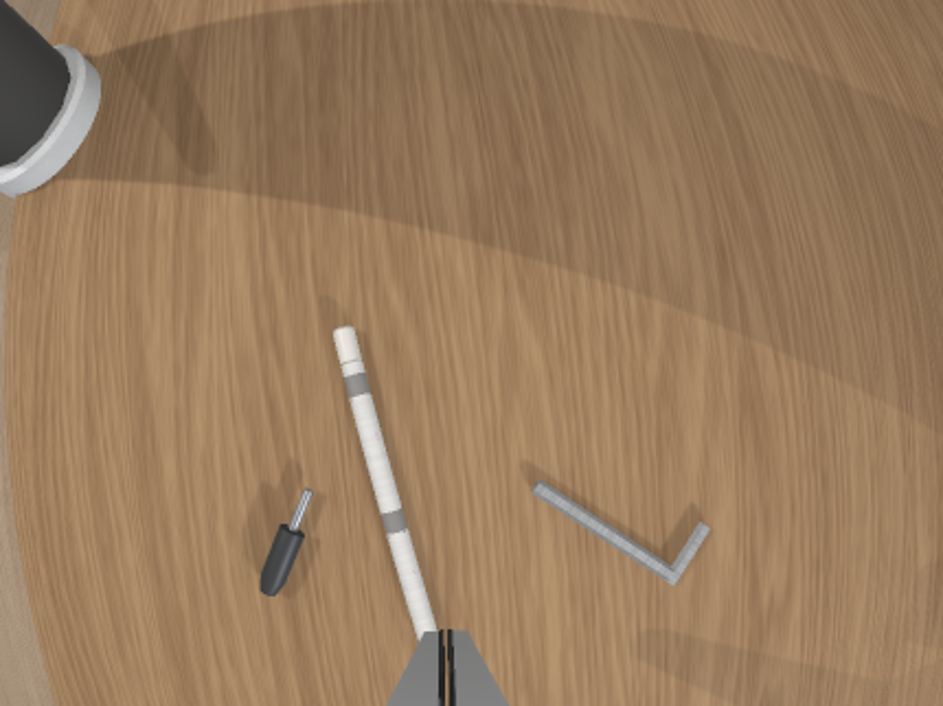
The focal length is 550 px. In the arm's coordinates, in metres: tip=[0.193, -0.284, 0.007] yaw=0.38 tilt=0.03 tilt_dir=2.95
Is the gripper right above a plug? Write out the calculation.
Plug: at (283, 549)
Where the gripper would land: (449, 563)
Error right in the image ~ -0.064 m
Error up in the image ~ 0.007 m
Image right, in the arm's axes = (cos(yaw), sin(yaw)) = (cos(0.38), sin(0.38)) = (0.929, 0.371)
Image up, in the arm's axes = (-sin(yaw), cos(yaw)) = (-0.371, 0.929)
Move = error right * image right + error up * image up = -0.064 * (0.929, 0.371) + 0.007 * (-0.371, 0.929) = (-0.062, -0.017) m
Goal = tip + move = (0.193, -0.284) + (-0.062, -0.017) = (0.131, -0.301) m
Length of the move = sqrt((-0.062)**2 + (-0.017)**2) = 0.064 m
Lined up (within 0.02 m)? 0.064 >= 0.02, so no
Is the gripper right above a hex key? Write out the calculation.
Hex key: at (619, 538)
Where the gripper would land: (449, 563)
Error right in the image ~ 0.067 m
Error up in the image ~ 0.008 m
Image right, in the arm's axes = (cos(yaw), sin(yaw)) = (cos(0.38), sin(0.38)) = (0.929, 0.371)
Image up, in the arm's axes = (-sin(yaw), cos(yaw)) = (-0.371, 0.929)
Move = error right * image right + error up * image up = 0.067 * (0.929, 0.371) + 0.008 * (-0.371, 0.929) = (0.059, 0.032) m
Goal = tip + move = (0.193, -0.284) + (0.059, 0.032) = (0.252, -0.252) m
Length of the move = sqrt(0.059**2 + 0.032**2) = 0.067 m
Lined up (within 0.02 m)? 0.067 >= 0.02, so no
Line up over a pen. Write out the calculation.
Pen: at (382, 481)
Where the gripper would land: (449, 563)
Error right in the image ~ -0.025 m
Error up in the image ~ 0.034 m
Image right, in the arm's axes = (cos(yaw), sin(yaw)) = (cos(0.38), sin(0.38)) = (0.929, 0.371)
Image up, in the arm's axes = (-sin(yaw), cos(yaw)) = (-0.371, 0.929)
Move = error right * image right + error up * image up = -0.025 * (0.929, 0.371) + 0.034 * (-0.371, 0.929) = (-0.036, 0.022) m
Goal = tip + move = (0.193, -0.284) + (-0.036, 0.022) = (0.157, -0.262) m
Length of the move = sqrt((-0.036)**2 + 0.022**2) = 0.042 m
Lined up already (within 0.02 m)? 0.042 >= 0.02, so no
